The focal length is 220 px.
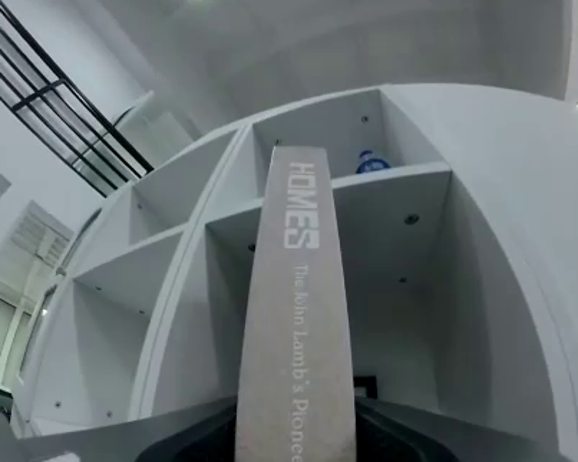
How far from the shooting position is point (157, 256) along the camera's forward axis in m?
0.32

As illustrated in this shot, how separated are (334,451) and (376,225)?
230mm

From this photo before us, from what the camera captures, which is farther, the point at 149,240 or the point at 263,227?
the point at 149,240

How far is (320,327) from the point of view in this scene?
84 mm

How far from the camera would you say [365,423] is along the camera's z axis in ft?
0.19

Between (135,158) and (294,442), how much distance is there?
133.47 inches

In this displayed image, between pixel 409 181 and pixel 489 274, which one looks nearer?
pixel 489 274

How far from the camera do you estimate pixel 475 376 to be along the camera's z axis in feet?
0.42

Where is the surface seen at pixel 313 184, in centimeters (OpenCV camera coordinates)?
(1.5, -2.9, 13.4)

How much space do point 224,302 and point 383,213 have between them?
0.21 meters

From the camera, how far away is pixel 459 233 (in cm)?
17.9

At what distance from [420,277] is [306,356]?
303 mm

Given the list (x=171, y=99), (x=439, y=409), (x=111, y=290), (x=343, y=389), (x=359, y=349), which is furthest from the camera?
(x=171, y=99)

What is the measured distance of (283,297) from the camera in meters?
0.09

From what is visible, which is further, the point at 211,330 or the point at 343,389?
the point at 211,330

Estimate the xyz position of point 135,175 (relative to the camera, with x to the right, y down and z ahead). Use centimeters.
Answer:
(-196.8, -79.9, 257.0)

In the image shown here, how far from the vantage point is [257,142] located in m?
0.48

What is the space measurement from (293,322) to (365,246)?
209 millimetres

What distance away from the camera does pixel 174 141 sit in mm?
3574

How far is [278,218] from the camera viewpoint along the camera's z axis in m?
0.12

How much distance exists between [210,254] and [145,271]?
20.8cm

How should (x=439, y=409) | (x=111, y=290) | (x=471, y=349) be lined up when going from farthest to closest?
(x=111, y=290) → (x=439, y=409) → (x=471, y=349)

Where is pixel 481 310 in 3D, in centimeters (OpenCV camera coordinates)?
(16.3, 5.8, 13.6)
